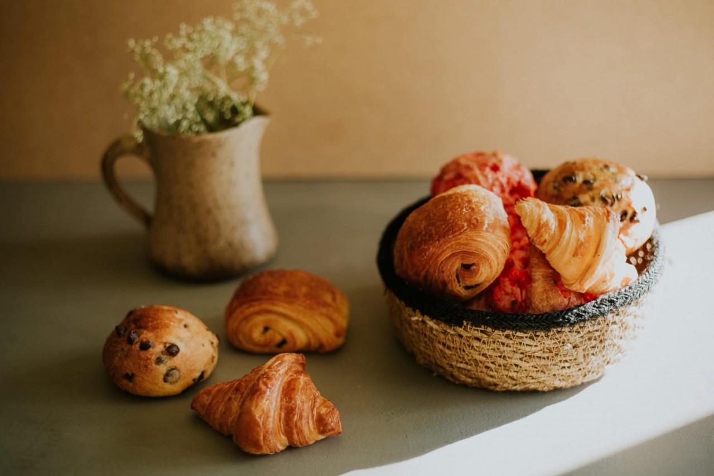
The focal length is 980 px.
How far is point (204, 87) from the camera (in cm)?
90.8
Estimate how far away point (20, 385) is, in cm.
81.4
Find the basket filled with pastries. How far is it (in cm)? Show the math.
Location: (522, 272)
Edge pixels: (385, 297), (660, 244)
Span in the image = √((660 - 385)² + (297 - 244)²) = 280 px
Actual span ≈ 21.5 cm
Distance = focal length × actual span / span in the image = 980 × 21.5 / 280 = 75.2 cm
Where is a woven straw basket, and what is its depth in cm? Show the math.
Location: (518, 333)
Edge pixels: (394, 327), (636, 331)
Span in the image = √((636 - 394)² + (331 - 327)²) = 242 px
Actual span ≈ 18.6 cm
Distance = focal length × actual span / span in the image = 980 × 18.6 / 242 = 75.3 cm
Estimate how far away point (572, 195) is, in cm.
78.6
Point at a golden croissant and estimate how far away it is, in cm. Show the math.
Location: (269, 407)
Edge pixels: (191, 406), (336, 409)
Span in the image = √((336 - 191)² + (409 - 406)²) = 145 px
Actual span ≈ 10.9 cm
Distance = focal length × actual span / span in the image = 980 × 10.9 / 145 = 73.7 cm
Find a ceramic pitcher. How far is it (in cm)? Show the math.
Location: (201, 199)
Edge pixels: (145, 129), (252, 267)
Span in the image = √((252 - 145)² + (267 - 129)²) = 175 px
Actual span ≈ 16.3 cm
Distance = focal length × actual span / span in the image = 980 × 16.3 / 175 = 91.3 cm
